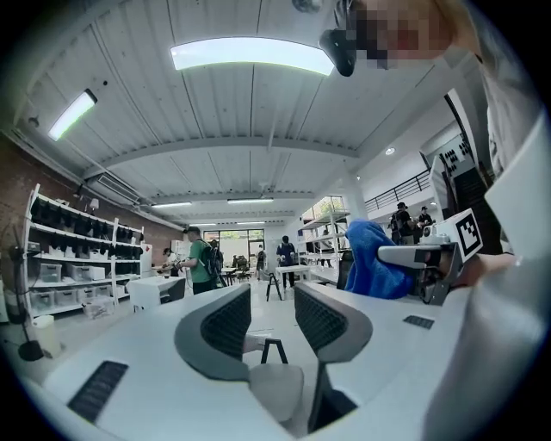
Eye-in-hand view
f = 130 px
Question: Find the depth of the surface at (x=349, y=183). Answer in m. No need to be exact. Leave out the unit.
Answer: 2.3

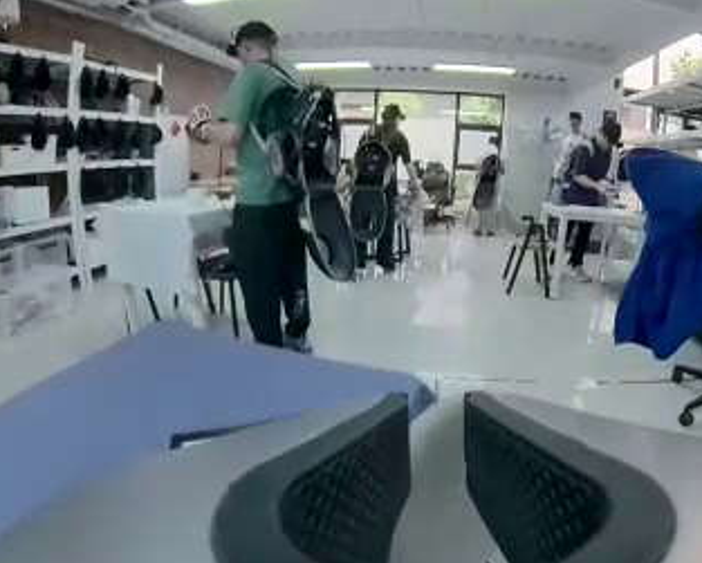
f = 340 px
Question: Find the depth of the surface at (x=611, y=310). Answer in m. No need to be exact. Leave out the unit.
Answer: 2.1

